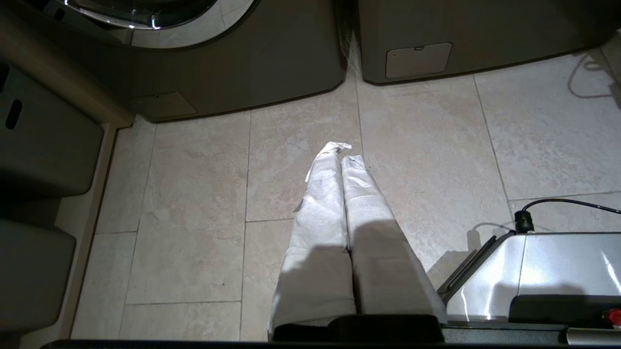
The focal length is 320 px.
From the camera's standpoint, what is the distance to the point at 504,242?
20.55 inches

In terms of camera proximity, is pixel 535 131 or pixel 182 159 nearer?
pixel 535 131

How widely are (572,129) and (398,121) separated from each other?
1.456 feet

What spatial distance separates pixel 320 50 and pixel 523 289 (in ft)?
2.268

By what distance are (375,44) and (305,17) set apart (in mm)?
205

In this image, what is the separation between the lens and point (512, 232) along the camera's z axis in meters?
0.530

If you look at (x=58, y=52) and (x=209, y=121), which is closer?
(x=58, y=52)

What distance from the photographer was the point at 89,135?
1.023 m

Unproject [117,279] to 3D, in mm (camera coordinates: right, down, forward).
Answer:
(-564, 300, 923)

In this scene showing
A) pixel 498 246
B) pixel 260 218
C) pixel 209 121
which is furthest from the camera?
pixel 209 121

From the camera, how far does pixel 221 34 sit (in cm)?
74.1

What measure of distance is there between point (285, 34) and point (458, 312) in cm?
69.4

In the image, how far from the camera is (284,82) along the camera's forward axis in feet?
3.065

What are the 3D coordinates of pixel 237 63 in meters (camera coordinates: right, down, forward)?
(-0.190, -0.304, 0.840)

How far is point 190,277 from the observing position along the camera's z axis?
2.901 ft

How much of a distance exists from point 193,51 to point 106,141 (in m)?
0.530

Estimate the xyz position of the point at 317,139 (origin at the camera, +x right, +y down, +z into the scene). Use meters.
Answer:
(0.022, -0.117, 0.964)

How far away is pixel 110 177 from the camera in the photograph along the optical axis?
1070mm

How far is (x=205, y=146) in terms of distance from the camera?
3.400ft

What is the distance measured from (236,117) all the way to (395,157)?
529 mm

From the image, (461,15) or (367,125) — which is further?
(367,125)

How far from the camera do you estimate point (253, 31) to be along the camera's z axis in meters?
0.753

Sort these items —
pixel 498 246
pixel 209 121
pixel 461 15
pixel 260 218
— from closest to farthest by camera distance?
1. pixel 498 246
2. pixel 461 15
3. pixel 260 218
4. pixel 209 121
